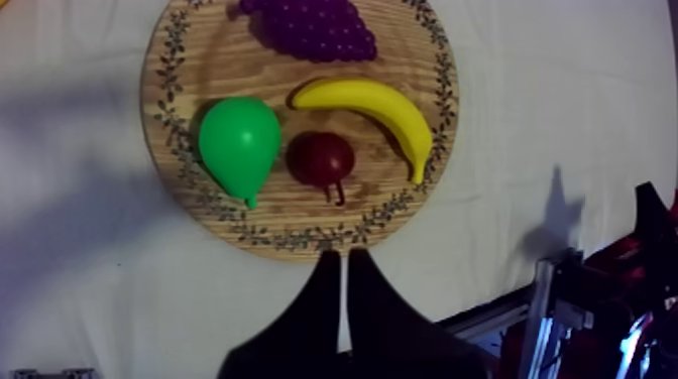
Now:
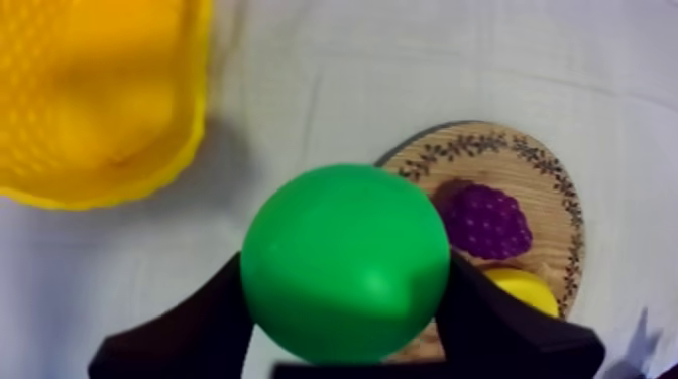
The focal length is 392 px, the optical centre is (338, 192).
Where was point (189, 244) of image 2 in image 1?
[18, 76]
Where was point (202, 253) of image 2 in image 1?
[29, 83]
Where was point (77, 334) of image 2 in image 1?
out of view
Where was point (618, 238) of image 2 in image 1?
[503, 74]
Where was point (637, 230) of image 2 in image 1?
[526, 71]
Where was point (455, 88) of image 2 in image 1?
out of view
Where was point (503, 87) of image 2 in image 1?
out of view
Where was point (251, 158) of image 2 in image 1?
out of view
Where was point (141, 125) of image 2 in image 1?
out of view
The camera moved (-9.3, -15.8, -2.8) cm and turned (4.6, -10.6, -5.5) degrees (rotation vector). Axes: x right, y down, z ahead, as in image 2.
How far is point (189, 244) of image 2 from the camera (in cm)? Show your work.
In image 1: (18, 76)
Lens distortion: too large to triangulate
Depth by eye ≈ 34.4 cm
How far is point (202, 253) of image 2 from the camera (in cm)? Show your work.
In image 1: (29, 83)
Lens distortion: too large to triangulate
Depth by eye ≈ 34.7 cm
